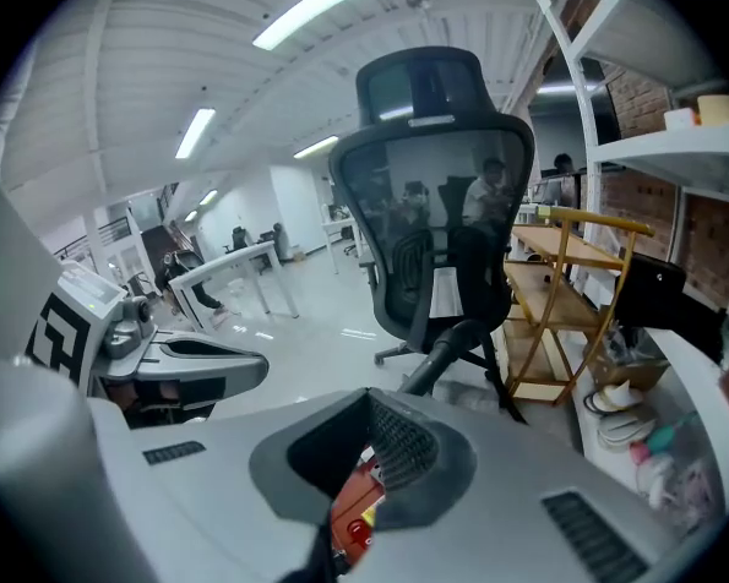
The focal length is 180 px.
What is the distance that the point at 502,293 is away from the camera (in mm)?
513

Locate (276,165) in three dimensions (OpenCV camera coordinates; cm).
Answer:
(-199.1, -284.2, 354.1)

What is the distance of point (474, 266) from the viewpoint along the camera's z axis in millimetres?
471

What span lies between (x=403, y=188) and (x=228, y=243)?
609.6 cm

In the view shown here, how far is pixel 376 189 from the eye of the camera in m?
0.43

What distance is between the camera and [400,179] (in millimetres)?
393

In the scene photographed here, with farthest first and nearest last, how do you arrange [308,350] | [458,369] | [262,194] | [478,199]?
[262,194] → [308,350] → [458,369] → [478,199]

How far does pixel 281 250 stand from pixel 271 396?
4.08m

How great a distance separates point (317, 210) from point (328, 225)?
271.3cm

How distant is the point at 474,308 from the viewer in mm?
500

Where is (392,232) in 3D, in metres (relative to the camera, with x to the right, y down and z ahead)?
(0.078, -0.167, 0.505)

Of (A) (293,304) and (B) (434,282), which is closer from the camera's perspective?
(B) (434,282)

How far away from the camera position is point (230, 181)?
3883mm

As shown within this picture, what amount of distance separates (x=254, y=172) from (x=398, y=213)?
4.83 metres

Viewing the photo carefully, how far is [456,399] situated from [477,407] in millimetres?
98

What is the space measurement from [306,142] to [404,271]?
4693mm

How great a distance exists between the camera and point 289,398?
2.918 feet

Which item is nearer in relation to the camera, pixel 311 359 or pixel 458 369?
pixel 458 369

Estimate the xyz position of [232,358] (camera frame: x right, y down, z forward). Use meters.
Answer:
(-0.103, 0.051, 0.123)

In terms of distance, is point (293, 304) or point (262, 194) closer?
point (293, 304)

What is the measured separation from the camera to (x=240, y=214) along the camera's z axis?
4.29 metres

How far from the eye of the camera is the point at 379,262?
0.58 metres

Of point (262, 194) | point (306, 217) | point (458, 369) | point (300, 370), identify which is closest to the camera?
point (458, 369)
